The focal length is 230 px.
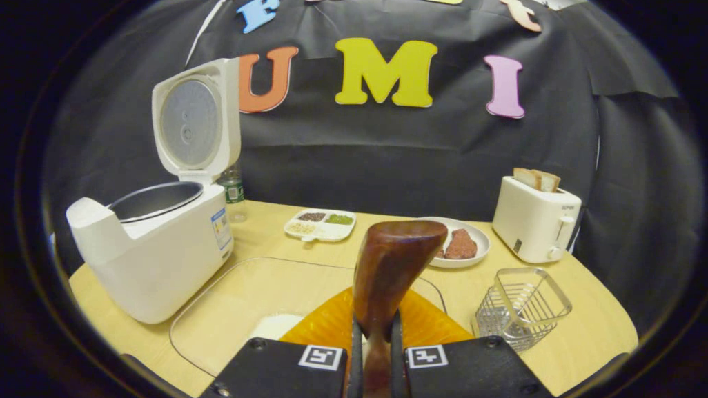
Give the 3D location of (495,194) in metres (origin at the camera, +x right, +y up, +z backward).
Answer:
(0.543, 0.022, -0.725)

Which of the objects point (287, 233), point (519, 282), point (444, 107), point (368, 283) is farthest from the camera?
point (444, 107)

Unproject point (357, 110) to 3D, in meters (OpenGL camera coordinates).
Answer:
(0.006, 0.357, -0.724)

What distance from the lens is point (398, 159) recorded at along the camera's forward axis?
763 millimetres

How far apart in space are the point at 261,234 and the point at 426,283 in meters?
0.382

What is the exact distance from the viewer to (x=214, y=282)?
0.295 meters

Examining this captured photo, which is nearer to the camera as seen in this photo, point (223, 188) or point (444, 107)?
point (223, 188)

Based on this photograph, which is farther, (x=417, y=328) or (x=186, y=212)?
(x=186, y=212)

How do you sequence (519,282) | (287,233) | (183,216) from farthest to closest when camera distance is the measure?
1. (287,233)
2. (519,282)
3. (183,216)

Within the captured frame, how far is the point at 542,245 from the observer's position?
30.4 centimetres

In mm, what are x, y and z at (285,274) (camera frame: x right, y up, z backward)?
(-119, -145, -343)

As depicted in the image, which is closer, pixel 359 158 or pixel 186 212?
pixel 186 212

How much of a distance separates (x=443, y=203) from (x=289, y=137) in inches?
25.46

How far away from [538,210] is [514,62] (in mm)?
743

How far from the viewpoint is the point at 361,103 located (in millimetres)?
714

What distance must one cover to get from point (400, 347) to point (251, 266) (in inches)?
14.20

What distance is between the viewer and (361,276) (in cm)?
8.4

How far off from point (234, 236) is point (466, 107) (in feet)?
2.797

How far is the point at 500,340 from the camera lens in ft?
0.176

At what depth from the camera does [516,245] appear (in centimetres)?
36.9

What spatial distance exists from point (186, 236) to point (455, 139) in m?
0.812

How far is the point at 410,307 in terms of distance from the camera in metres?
0.105

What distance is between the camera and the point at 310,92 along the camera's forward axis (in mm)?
714
